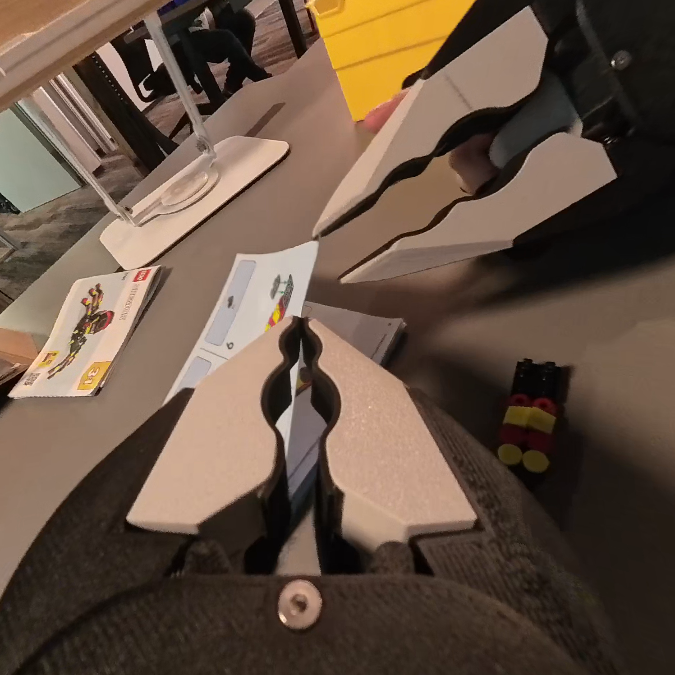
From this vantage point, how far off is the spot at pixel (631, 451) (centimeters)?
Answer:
about 13.9 cm
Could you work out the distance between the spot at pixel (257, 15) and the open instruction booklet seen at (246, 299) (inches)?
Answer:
about 225.0 in
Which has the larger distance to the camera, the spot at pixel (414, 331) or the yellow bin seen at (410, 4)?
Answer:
the yellow bin seen at (410, 4)
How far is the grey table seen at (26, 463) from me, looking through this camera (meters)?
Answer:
about 0.227 m
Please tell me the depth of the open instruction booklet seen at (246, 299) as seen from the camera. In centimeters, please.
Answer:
about 21.1 cm
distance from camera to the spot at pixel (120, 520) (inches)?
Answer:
about 2.3 in
